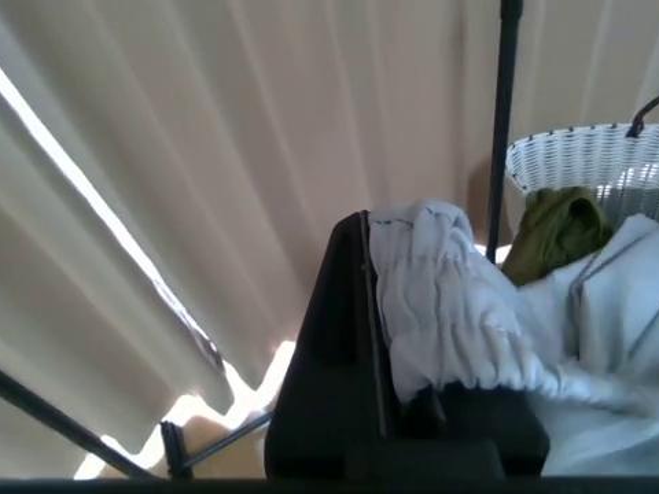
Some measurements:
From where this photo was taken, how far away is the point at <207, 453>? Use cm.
97.9 cm
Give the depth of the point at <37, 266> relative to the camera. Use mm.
700 mm
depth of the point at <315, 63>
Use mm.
657 mm
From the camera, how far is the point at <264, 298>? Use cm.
93.6 cm
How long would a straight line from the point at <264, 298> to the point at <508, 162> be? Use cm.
54.7 cm
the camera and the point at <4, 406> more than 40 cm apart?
yes
